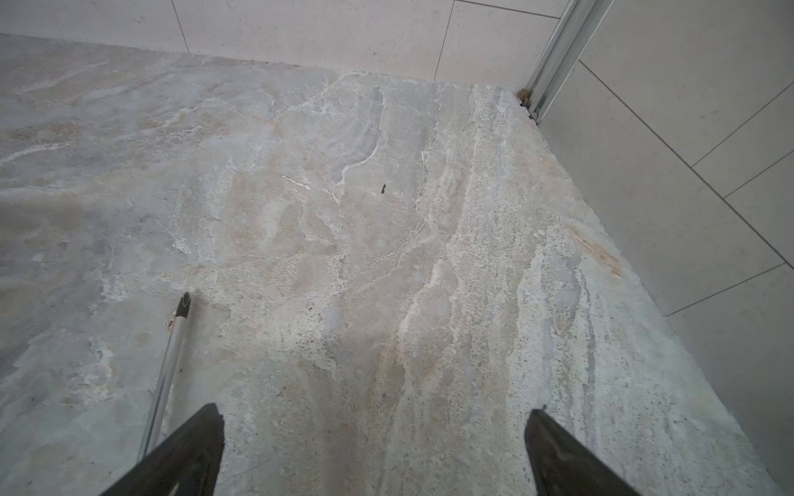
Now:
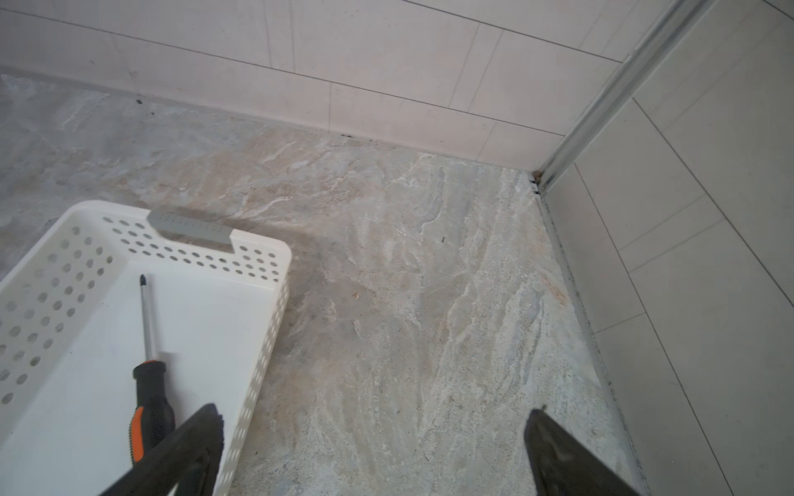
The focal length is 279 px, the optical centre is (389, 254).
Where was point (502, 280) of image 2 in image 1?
[501, 246]
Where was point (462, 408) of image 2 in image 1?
out of view
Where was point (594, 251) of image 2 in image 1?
[639, 180]
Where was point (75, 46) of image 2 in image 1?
out of view
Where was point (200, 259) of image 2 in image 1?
out of view
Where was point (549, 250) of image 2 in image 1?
[569, 187]
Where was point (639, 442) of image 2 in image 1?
out of view
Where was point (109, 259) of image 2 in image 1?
out of view
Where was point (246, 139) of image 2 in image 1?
[4, 63]
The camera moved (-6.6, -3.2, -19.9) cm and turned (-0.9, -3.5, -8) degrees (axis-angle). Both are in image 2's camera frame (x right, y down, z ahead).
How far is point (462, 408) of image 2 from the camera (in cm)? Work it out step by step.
Same point in image 1: out of view, so can't triangulate
Depth ≈ 31.0 cm
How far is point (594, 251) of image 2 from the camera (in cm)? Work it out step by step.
Same point in image 1: (639, 180)
Lens distortion: small
Corrected for the turn = (639, 180) rotated by (0.9, 3.5, 8) degrees = (681, 210)
Shift in x = 681 − 594 = 87 px
Pixels from centre = 681 − 389 = 292 px
Depth = (focal length × move right − pixels from centre × move ahead) / shift = (279 × (-6.6) − 292 × (-19.9)) / 87 = (-1841.4 − (-5810.8)) / 87 = 3969.4 / 87 = 45.6 cm
